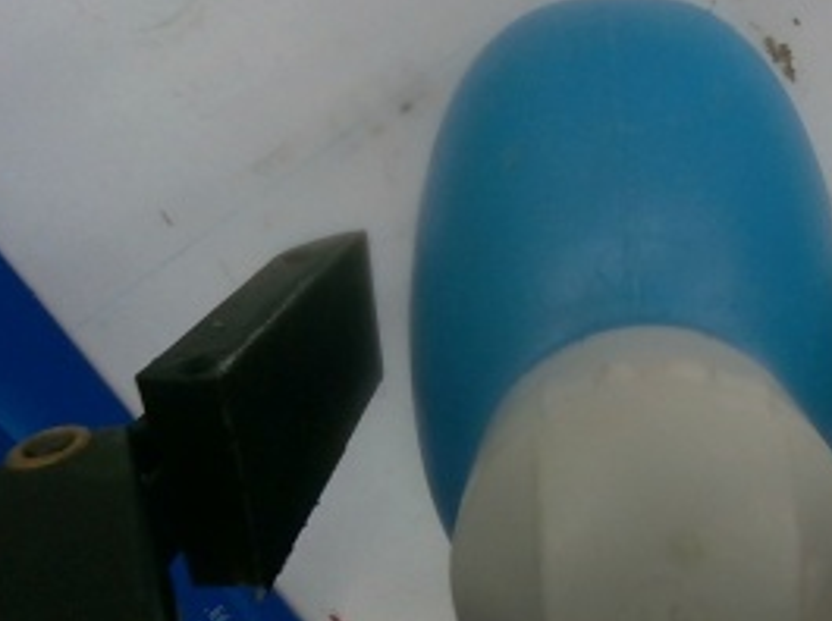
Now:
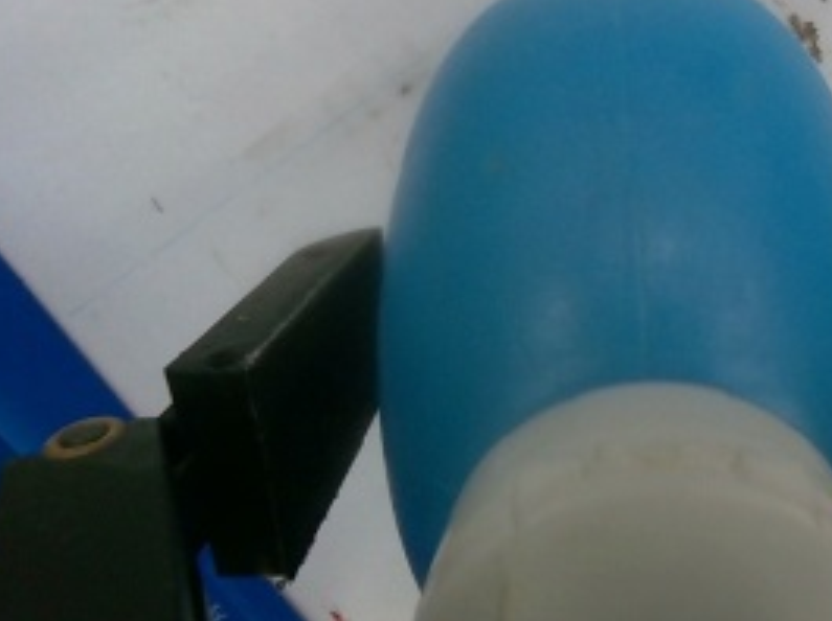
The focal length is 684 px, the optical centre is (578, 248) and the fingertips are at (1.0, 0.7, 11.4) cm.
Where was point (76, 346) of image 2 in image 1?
[84, 355]
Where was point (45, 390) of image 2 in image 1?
[55, 396]
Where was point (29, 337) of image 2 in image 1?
[39, 345]
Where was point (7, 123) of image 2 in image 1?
[22, 140]
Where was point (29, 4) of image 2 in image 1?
[47, 27]
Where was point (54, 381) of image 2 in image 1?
[63, 387]
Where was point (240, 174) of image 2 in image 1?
[247, 188]
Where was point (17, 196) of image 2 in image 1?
[29, 210]
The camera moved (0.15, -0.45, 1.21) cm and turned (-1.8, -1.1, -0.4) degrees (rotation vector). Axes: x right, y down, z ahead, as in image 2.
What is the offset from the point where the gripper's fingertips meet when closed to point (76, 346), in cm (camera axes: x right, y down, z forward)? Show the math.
Match in image 1: (84, 355)
Lens distortion: small
Without the rotation = (84, 355) rotated by (1.8, 1.1, 0.4) degrees = (105, 328)
Disparity in x = 105 - 76 = 29 px
Pixels from centre = 105 - 578 = -473 px
Depth = (focal length * move right - pixels from centre * move ahead) / disparity = (684 * 0.15 - (-473) * 1.21) / 29 = (102.6 - (-572.33)) / 29 = 674.93 / 29 = 23.3 cm
Right of the camera: about -17.3 cm
Down from the camera: about 3.4 cm
Offset = (right, down, depth) - fingertips = (-17.3, 3.4, 23.3) - (1.0, 0.7, 11.4) = (-18.3, 2.7, 11.9) cm
Between the fingers? no
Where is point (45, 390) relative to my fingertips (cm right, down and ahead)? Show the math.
Match in image 1: (55, 396)
Lens distortion: small
Without the rotation = (55, 396) rotated by (1.8, 1.1, 0.4) degrees = (78, 368)
Disparity in x = 78 - 45 = 33 px
Pixels from centre = 78 - 578 = -500 px
Depth = (focal length * move right - pixels from centre * move ahead) / disparity = (684 * 0.15 - (-500) * 1.21) / 33 = (102.6 - (-605)) / 33 = 707.6 / 33 = 21.4 cm
Right of the camera: about -16.9 cm
Down from the camera: about 4.5 cm
Offset = (right, down, depth) - fingertips = (-16.9, 4.5, 21.4) - (1.0, 0.7, 11.4) = (-17.9, 3.8, 10.0) cm
Between the fingers? no
